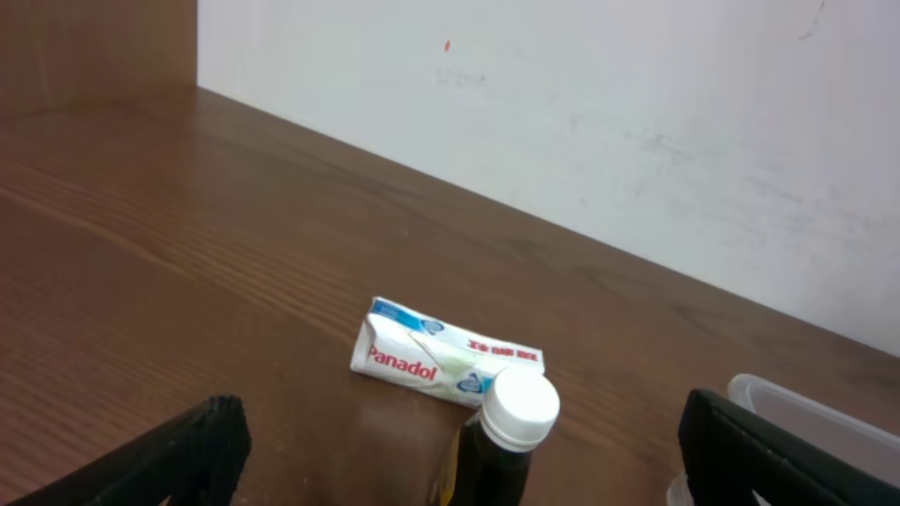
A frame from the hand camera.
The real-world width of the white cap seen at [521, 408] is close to 2.8 centimeters.
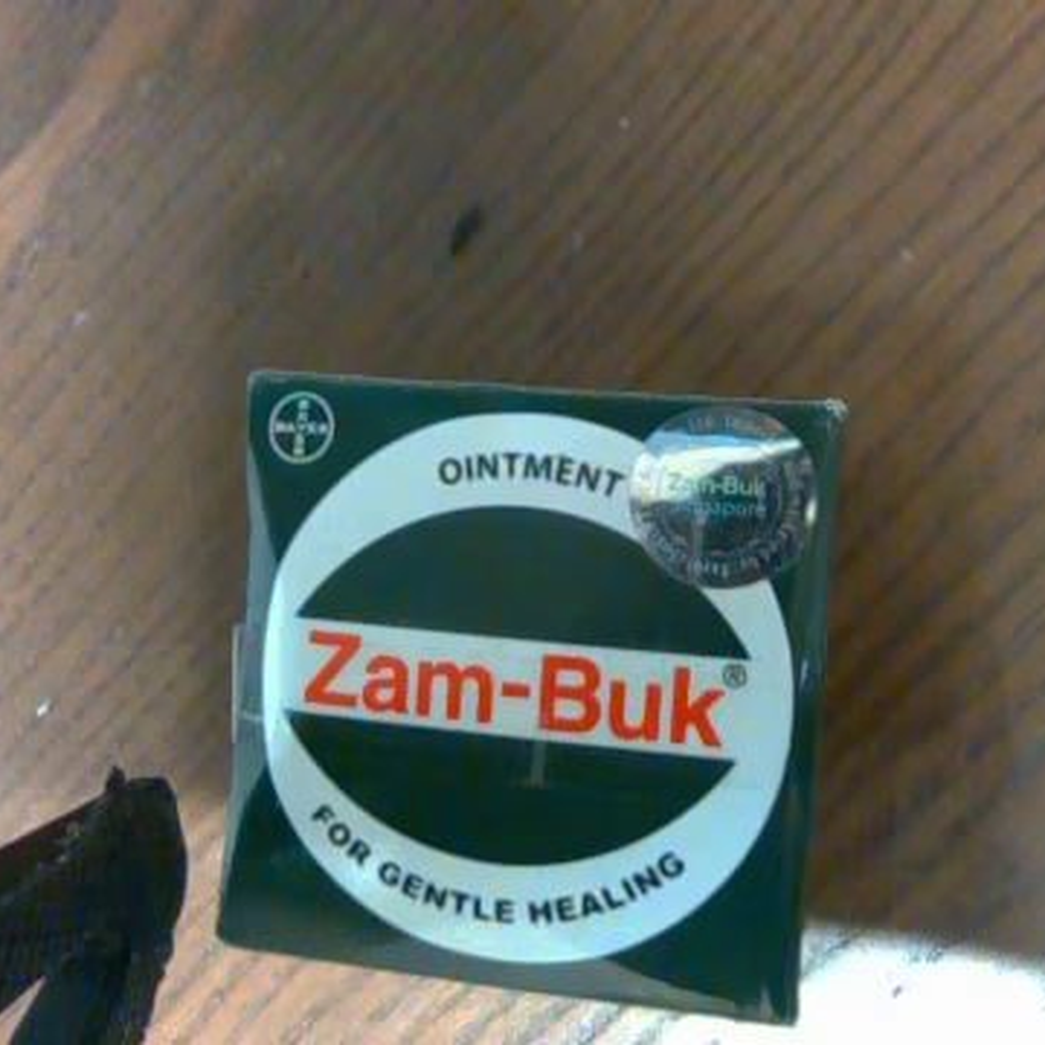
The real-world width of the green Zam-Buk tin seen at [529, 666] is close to 5.9 centimeters.
